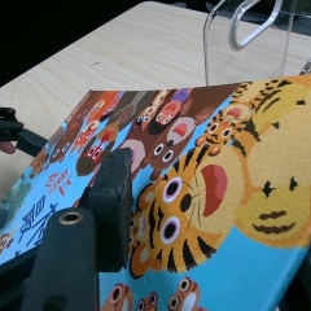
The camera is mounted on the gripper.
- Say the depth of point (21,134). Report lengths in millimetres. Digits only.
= 281
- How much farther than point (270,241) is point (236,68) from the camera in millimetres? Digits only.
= 204
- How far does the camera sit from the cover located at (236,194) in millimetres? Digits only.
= 75
